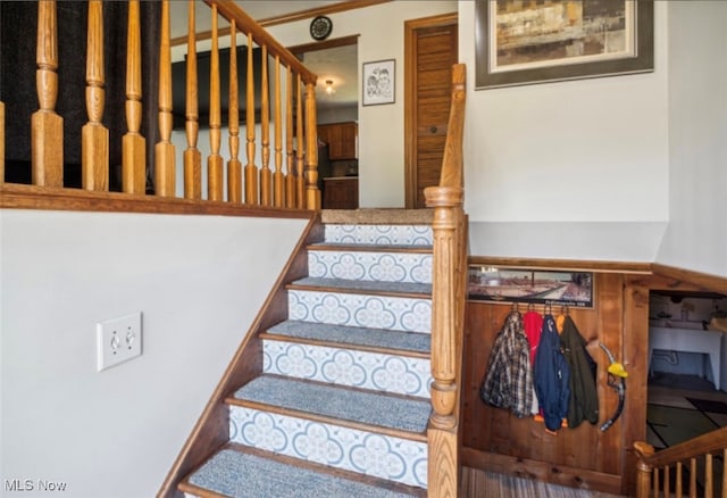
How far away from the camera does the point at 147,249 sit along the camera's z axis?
1089 mm

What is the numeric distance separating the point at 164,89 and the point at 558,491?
12.3 feet

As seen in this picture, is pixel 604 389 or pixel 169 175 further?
pixel 604 389

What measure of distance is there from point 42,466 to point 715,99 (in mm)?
2635

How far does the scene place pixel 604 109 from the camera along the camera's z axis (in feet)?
6.84

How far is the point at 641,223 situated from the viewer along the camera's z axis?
2.10 metres

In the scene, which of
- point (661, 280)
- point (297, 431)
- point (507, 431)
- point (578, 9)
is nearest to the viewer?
point (297, 431)

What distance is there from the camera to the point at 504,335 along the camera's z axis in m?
3.16

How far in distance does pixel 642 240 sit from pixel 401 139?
2068 mm

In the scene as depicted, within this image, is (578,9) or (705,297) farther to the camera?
(705,297)

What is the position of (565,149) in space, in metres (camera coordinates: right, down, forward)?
(1.18, -0.58, 2.17)

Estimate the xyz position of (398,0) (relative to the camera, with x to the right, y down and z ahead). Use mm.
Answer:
(318, -2277, 3393)

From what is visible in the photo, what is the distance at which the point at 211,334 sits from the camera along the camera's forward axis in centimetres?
138

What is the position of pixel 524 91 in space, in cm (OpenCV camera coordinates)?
(96, -94, 220)

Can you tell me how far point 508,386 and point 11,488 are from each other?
3129 millimetres

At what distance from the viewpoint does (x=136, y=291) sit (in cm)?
105

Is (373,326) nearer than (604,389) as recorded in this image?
Yes

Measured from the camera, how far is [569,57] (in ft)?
6.94

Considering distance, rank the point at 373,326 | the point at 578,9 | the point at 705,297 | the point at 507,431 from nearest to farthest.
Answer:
the point at 373,326
the point at 578,9
the point at 507,431
the point at 705,297

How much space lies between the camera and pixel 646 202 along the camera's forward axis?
206 centimetres

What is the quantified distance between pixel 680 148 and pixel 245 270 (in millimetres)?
2215

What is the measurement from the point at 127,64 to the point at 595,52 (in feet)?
7.54

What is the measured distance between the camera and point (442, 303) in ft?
3.65
